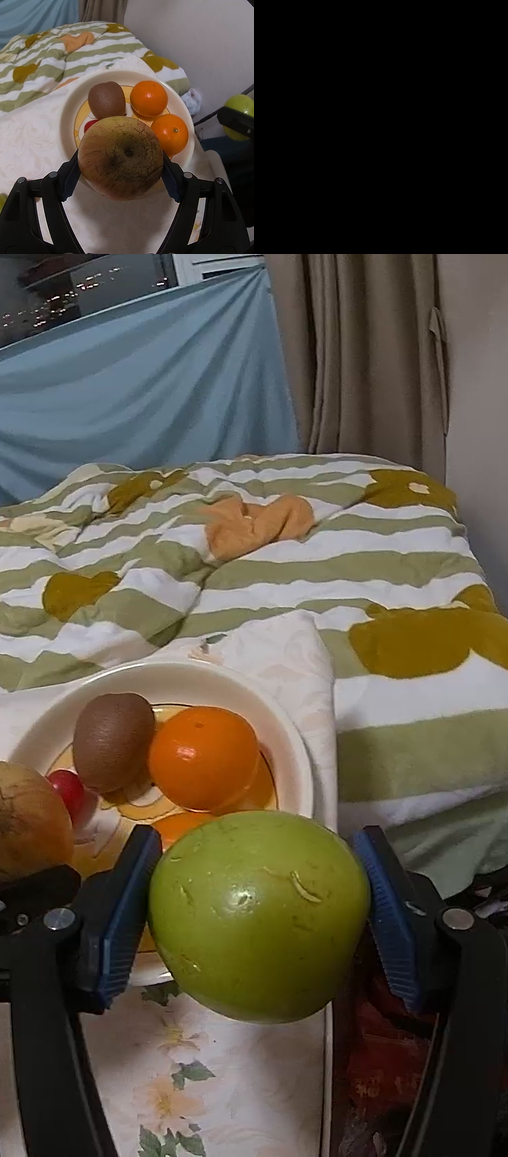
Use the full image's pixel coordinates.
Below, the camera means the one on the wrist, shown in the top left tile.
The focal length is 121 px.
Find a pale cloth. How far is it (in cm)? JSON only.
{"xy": [24, 140], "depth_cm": 15.0}
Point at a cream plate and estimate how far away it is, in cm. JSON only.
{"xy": [184, 109], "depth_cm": 18.1}
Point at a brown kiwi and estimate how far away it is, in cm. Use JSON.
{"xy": [106, 100], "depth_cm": 15.5}
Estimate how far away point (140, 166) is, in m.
0.07
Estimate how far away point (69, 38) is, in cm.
54.5
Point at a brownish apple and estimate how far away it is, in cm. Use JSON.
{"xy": [120, 158], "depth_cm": 7.2}
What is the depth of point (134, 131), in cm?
8.6
